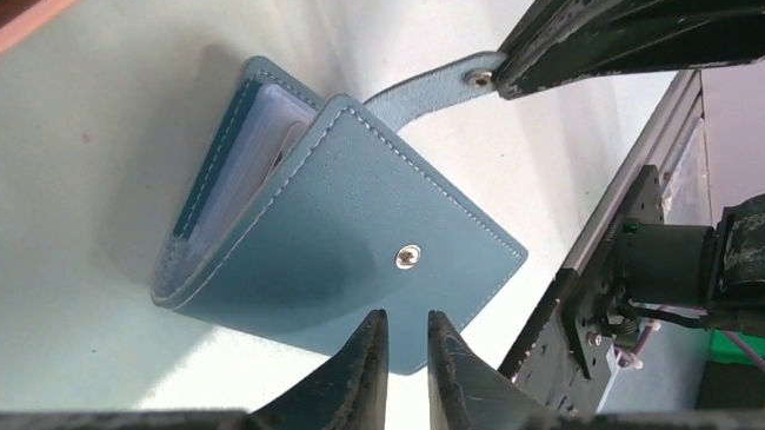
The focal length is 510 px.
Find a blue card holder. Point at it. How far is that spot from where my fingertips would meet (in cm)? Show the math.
Where the fingertips would meet: pixel (406, 321), depth ≈ 14.9 cm
Blue card holder: pixel (356, 236), depth ≈ 14.2 cm
Forward = object depth - fingertip depth = 14.2 - 14.9 = -0.7 cm
Right of the fingertips ≈ -1.4 cm
Down from the fingertips ≈ -2.5 cm
Straight-line distance = √(forward² + right² + down²) = √((-0.7)² + (-1.4)² + (-2.5)²) = 2.9 cm
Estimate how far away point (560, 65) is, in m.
0.15
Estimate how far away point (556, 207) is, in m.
0.33
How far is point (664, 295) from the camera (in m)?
0.37
